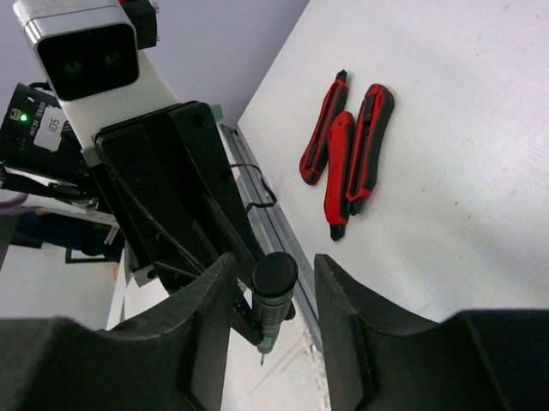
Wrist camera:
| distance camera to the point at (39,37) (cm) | 13.6 |
